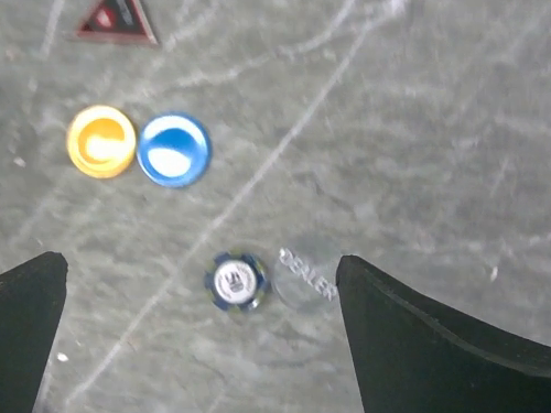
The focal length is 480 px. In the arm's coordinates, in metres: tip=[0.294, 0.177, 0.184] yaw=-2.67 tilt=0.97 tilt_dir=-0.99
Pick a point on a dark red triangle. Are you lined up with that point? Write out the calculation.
Dark red triangle: pixel (116, 23)
Where the gripper would land if lowered vertically: (248, 254)
Error right in the picture ≈ -0.094 m
Error up in the picture ≈ 0.163 m
Picture right, in the arm's axes = (cos(yaw), sin(yaw)) = (cos(-2.67), sin(-2.67)) = (-0.891, -0.454)
Picture up, in the arm's axes = (-sin(yaw), cos(yaw)) = (0.454, -0.891)
Move = error right × picture right + error up × picture up = -0.094 × (-0.891, -0.454) + 0.163 × (0.454, -0.891) = (0.158, -0.103) m
Target = tip + move = (0.294, 0.177) + (0.158, -0.103) = (0.452, 0.074) m
Length of the move = √(0.158² + (-0.103)²) = 0.189 m
Lined up (within 0.02 m)? 0.189 ≥ 0.02, so no
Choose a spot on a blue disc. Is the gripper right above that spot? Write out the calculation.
Blue disc: pixel (174, 144)
Where the gripper would land if lowered vertically: (248, 254)
Error right in the picture ≈ -0.051 m
Error up in the picture ≈ 0.073 m
Picture right, in the arm's axes = (cos(yaw), sin(yaw)) = (cos(-2.67), sin(-2.67)) = (-0.891, -0.454)
Picture up, in the arm's axes = (-sin(yaw), cos(yaw)) = (0.454, -0.891)
Move = error right × picture right + error up × picture up = -0.051 × (-0.891, -0.454) + 0.073 × (0.454, -0.891) = (0.079, -0.042) m
Target = tip + move = (0.294, 0.177) + (0.079, -0.042) = (0.373, 0.135) m
Length of the move = √(0.079² + (-0.042)²) = 0.089 m
Lined up (within 0.02 m)? 0.089 ≥ 0.02, so no
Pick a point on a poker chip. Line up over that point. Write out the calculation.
Poker chip: pixel (236, 276)
Where the gripper would land if lowered vertically: (248, 254)
Error right in the picture ≈ -0.008 m
Error up in the picture ≈ -0.015 m
Picture right, in the arm's axes = (cos(yaw), sin(yaw)) = (cos(-2.67), sin(-2.67)) = (-0.891, -0.454)
Picture up, in the arm's axes = (-sin(yaw), cos(yaw)) = (0.454, -0.891)
Move = error right × picture right + error up × picture up = -0.008 × (-0.891, -0.454) + (-0.015) × (0.454, -0.891) = (0.000, 0.017) m
Target = tip + move = (0.294, 0.177) + (0.000, 0.017) = (0.294, 0.194) m
Length of the move = √(0.000² + 0.017²) = 0.017 m
Already lined up (within 0.02 m)? 0.017 < 0.02, so yes
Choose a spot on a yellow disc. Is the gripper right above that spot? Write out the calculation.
Yellow disc: pixel (103, 136)
Where the gripper would land if lowered vertically: (248, 254)
Error right in the picture ≈ -0.102 m
Error up in the picture ≈ 0.081 m
Picture right, in the arm's axes = (cos(yaw), sin(yaw)) = (cos(-2.67), sin(-2.67)) = (-0.891, -0.454)
Picture up, in the arm's axes = (-sin(yaw), cos(yaw)) = (0.454, -0.891)
Move = error right × picture right + error up × picture up = -0.102 × (-0.891, -0.454) + 0.081 × (0.454, -0.891) = (0.128, -0.026) m
Target = tip + move = (0.294, 0.177) + (0.128, -0.026) = (0.422, 0.151) m
Length of the move = √(0.128² + (-0.026)²) = 0.131 m
Lined up (within 0.02 m)? 0.131 ≥ 0.02, so no
